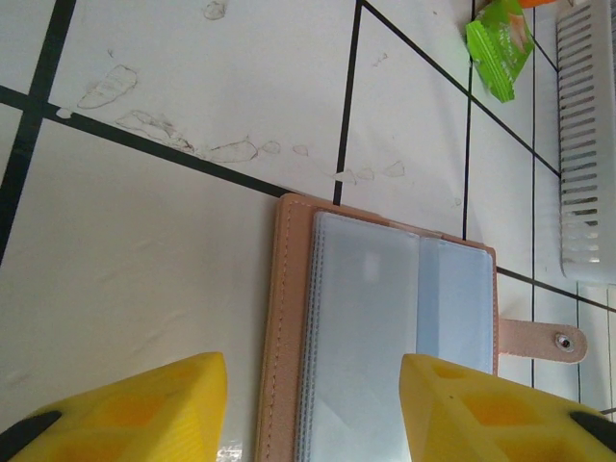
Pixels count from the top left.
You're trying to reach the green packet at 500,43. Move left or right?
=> right
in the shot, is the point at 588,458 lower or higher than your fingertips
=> lower
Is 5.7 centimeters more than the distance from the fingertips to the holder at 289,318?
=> yes
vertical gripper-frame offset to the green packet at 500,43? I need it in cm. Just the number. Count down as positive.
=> -7.4
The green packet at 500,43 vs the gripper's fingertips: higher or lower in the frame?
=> higher
